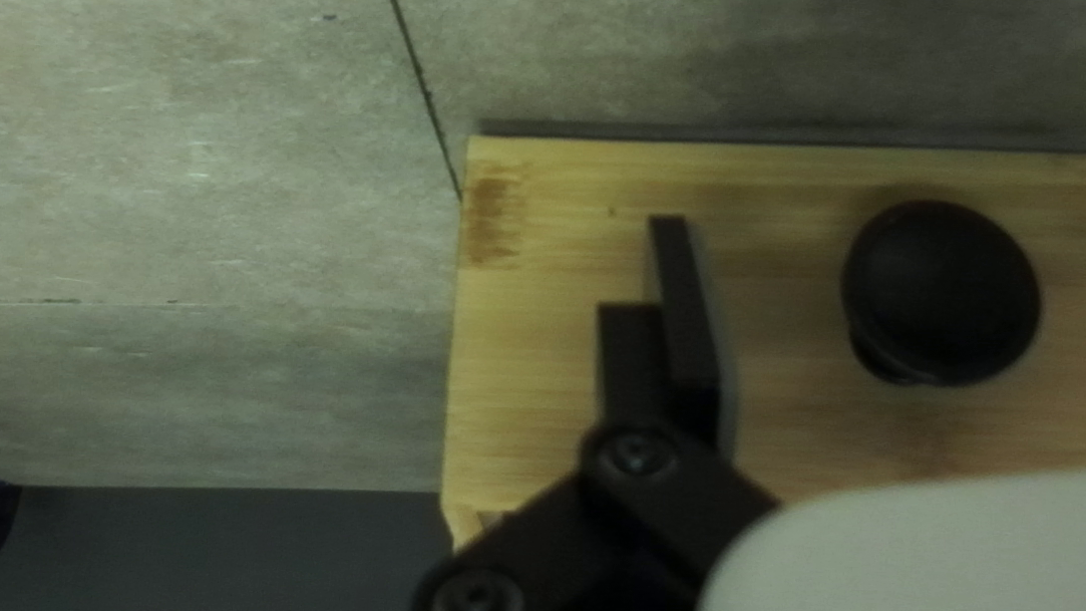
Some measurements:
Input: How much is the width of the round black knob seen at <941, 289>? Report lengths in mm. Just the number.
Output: 31
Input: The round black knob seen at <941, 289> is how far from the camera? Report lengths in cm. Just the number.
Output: 16.5
